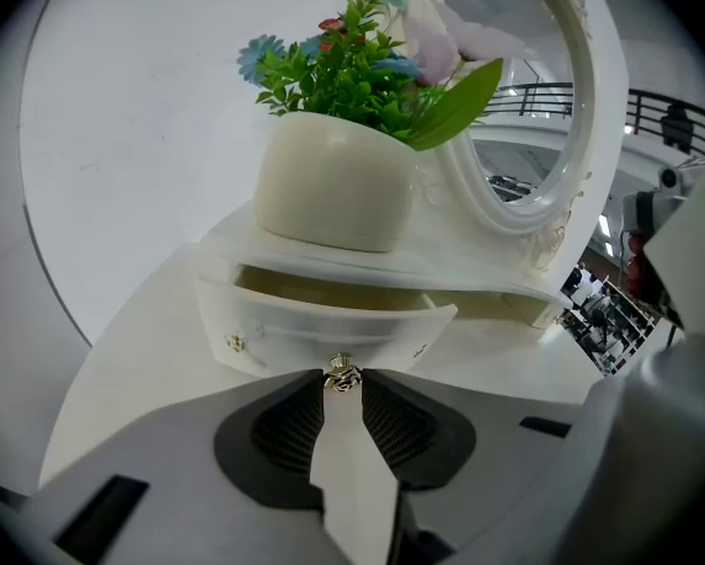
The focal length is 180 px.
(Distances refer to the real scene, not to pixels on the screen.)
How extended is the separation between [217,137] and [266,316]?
0.743 feet

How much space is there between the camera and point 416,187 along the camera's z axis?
0.721 ft

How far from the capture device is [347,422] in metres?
0.119

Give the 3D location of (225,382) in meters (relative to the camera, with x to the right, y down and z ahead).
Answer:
(-0.097, 0.077, 0.116)

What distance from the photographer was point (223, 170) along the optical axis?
0.177 metres

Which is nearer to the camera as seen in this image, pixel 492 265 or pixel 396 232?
pixel 396 232

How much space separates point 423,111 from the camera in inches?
3.61

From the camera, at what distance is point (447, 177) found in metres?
0.214

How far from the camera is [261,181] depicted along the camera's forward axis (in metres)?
0.108

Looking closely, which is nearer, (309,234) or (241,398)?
(241,398)

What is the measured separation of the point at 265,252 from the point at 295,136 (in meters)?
0.072

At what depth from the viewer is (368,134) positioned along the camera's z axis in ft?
0.293

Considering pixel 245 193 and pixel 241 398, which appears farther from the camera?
pixel 245 193

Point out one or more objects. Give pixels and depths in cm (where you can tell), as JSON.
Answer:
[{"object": "dressing table", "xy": [142, 346]}, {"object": "small metal knob", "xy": [343, 376], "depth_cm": 10.7}, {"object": "drawer", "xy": [326, 321]}]

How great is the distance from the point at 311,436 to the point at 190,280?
0.695 feet

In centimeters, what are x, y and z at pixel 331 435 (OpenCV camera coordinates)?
(-1.4, 10.8, 10.9)

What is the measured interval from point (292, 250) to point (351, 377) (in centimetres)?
8.7

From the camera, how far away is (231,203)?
205mm
